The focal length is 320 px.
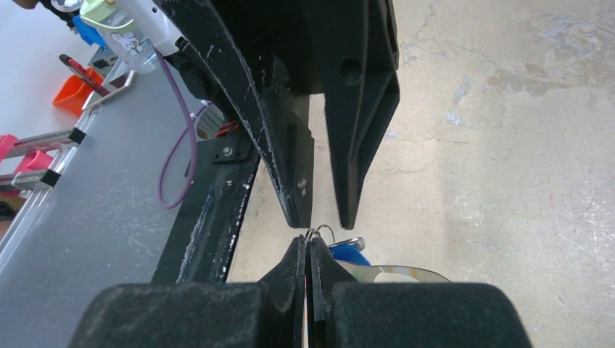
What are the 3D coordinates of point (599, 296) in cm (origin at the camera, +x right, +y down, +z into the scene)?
(20.4, 8.4, 22.2)

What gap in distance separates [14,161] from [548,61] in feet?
3.666

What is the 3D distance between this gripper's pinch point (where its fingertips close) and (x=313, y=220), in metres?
0.208

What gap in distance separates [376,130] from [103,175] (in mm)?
597

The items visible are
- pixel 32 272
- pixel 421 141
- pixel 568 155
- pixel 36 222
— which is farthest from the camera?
pixel 36 222

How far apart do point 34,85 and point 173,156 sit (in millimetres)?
2739

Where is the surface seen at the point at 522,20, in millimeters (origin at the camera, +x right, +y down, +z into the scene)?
(249, -188, 370)

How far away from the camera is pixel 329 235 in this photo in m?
0.338

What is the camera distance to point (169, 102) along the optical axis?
2.029ft

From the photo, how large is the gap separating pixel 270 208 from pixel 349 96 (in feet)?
0.941

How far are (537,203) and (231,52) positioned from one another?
27.8 cm

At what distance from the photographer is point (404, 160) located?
34.4 cm

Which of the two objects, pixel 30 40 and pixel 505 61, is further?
pixel 30 40

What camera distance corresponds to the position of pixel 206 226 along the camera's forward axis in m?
0.414

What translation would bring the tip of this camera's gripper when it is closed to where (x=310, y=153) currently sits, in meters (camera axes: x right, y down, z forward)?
(0.000, -0.040, 0.025)

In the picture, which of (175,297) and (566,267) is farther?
(566,267)

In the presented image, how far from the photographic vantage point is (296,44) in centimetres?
12.9

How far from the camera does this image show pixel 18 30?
7.637 feet

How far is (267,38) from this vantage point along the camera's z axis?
0.127 metres

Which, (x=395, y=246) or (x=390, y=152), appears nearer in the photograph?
(x=395, y=246)

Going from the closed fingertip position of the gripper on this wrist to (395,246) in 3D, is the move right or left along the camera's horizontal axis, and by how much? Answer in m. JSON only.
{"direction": "right", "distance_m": 0.081}

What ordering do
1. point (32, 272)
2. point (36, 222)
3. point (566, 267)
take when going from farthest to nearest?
1. point (36, 222)
2. point (32, 272)
3. point (566, 267)

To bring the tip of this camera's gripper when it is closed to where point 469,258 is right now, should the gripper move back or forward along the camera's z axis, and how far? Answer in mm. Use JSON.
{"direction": "forward", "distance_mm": 121}

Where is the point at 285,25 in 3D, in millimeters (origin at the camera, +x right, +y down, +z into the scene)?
(-11, -60, 122)

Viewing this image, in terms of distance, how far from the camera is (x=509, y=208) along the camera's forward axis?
0.276m

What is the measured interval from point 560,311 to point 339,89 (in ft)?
0.789

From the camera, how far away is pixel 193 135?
1.662 ft
